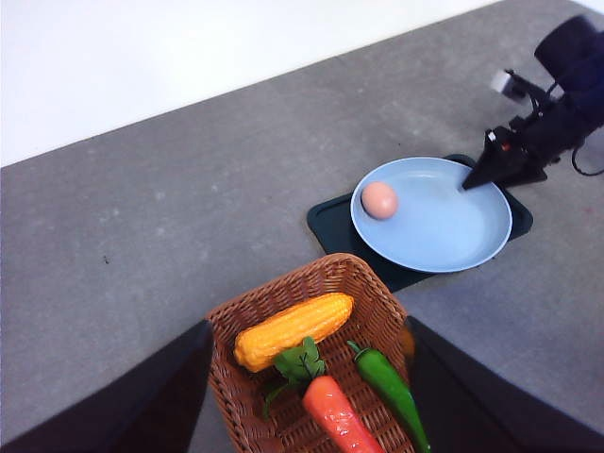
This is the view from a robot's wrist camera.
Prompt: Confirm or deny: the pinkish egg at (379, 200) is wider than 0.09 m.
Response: No.

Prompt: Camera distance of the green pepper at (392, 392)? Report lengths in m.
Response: 0.406 m.

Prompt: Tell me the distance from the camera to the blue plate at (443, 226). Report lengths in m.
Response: 0.579 m.

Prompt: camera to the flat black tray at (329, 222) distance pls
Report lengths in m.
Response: 0.596 m.

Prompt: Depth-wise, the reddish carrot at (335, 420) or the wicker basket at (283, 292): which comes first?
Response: The reddish carrot.

